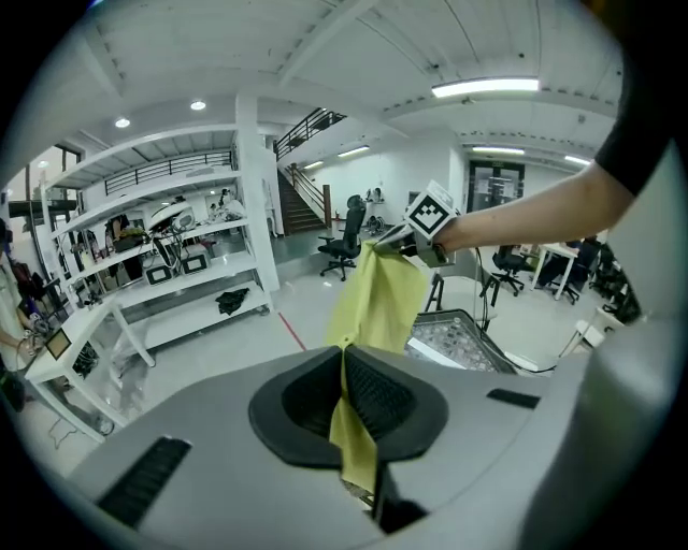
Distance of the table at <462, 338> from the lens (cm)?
50 cm
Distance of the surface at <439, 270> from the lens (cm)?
108 cm
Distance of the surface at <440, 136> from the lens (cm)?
262 cm
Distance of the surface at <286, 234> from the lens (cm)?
390 cm
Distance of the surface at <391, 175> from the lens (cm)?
380 cm
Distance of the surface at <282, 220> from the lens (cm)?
375 cm
